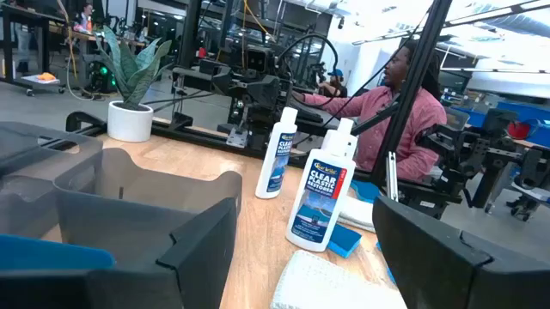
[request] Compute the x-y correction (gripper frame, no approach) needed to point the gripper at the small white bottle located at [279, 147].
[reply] 0.7 centimeters left; 10.1 centimeters down
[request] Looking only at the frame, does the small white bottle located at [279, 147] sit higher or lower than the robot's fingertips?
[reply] higher
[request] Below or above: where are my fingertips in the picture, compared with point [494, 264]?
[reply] above
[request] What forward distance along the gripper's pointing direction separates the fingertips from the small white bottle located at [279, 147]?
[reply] 39.0 centimeters
